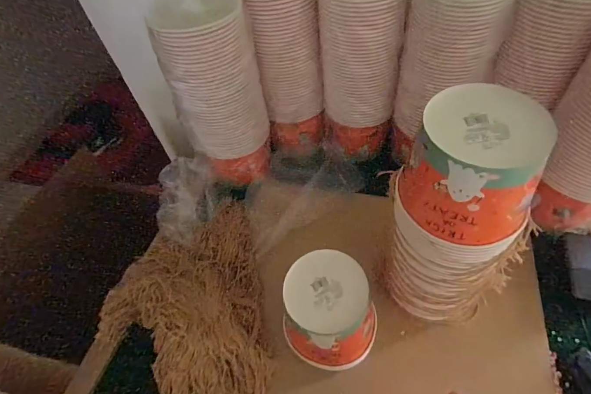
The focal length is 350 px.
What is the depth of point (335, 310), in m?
0.499
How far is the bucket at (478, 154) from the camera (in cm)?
40.3
